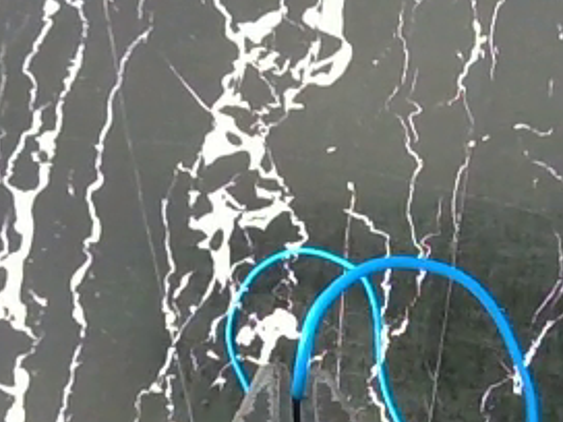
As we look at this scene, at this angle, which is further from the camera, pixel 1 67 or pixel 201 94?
pixel 1 67

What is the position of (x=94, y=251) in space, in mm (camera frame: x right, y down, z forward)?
(-80, 18, 347)

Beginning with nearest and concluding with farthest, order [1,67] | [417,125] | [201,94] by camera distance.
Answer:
[417,125] → [201,94] → [1,67]

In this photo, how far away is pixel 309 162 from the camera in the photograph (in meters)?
0.322

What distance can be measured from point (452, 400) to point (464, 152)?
0.299ft

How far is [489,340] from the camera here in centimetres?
27.6

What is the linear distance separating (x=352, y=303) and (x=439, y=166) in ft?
0.197

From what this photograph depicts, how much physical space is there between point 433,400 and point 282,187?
10.3 centimetres

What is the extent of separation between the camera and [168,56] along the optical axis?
36.2 centimetres

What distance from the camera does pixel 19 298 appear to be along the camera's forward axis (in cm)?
35.4

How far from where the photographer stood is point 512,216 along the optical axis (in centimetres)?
28.7

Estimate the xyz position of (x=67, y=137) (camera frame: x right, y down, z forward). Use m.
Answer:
(-0.096, -0.032, 0.370)

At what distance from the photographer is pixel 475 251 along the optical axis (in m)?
0.288

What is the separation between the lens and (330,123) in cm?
32.4

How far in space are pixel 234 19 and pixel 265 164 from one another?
70 millimetres

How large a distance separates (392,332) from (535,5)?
0.134 m

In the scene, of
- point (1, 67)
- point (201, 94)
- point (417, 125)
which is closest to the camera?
point (417, 125)

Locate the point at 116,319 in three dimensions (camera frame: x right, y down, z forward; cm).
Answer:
(-6.8, 4.5, 33.4)

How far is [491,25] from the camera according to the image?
1.021 feet

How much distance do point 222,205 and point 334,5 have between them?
94 mm

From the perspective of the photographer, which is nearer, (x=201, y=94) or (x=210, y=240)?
(x=210, y=240)

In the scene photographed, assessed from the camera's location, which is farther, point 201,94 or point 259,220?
point 201,94

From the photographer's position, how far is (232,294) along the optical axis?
1.042 feet
